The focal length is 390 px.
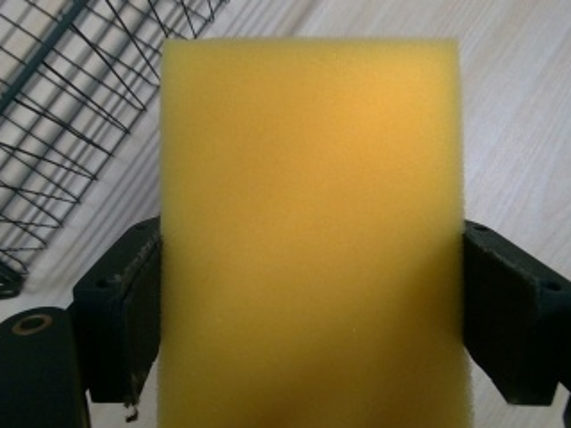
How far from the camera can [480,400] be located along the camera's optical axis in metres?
0.178

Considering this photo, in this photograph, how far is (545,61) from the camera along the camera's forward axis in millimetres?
188

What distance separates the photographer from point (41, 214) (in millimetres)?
174

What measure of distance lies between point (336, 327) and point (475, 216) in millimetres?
128

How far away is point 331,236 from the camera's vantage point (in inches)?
3.25

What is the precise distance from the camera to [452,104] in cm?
8.4

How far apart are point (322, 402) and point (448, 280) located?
1.48 inches

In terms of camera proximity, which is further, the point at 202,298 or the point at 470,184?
the point at 470,184

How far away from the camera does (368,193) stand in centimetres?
8.3

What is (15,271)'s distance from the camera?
171 mm

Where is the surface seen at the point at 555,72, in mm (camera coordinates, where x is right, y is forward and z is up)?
(129, 188, 68)

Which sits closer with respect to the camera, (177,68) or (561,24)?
(177,68)

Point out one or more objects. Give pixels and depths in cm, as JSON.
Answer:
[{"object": "yellow sponge", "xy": [311, 223], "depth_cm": 8.3}]

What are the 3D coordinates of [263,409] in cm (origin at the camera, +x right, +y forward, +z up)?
(-0.5, 8.2, -4.2)

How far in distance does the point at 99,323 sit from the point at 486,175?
177mm

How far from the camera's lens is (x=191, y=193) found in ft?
0.270

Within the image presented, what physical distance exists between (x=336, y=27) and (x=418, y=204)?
134mm

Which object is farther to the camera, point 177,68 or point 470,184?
point 470,184
